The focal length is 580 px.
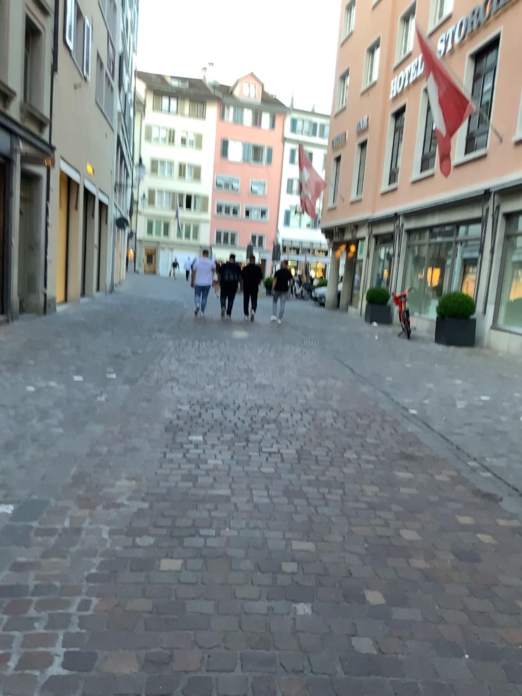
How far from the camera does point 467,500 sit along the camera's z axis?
133 inches

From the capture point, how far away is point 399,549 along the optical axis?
2.67 metres

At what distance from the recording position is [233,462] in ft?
12.3

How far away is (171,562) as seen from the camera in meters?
2.42

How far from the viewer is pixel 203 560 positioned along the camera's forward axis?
2.45 meters

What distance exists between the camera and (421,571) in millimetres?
2475

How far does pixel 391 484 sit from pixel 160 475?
1.42 m

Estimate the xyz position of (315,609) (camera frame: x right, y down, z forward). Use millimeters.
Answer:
(205, 995, 2141)

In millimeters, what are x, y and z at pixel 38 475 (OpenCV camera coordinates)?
(-1294, 790, 3371)

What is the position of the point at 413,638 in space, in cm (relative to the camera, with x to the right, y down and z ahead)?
(53, 104, 201)

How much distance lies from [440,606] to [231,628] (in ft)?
2.70

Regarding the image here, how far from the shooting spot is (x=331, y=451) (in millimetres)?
4148

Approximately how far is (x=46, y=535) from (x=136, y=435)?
5.35 ft

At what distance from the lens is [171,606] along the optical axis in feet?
6.91

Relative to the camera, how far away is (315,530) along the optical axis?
282 centimetres

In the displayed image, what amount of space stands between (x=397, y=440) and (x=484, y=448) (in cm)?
66
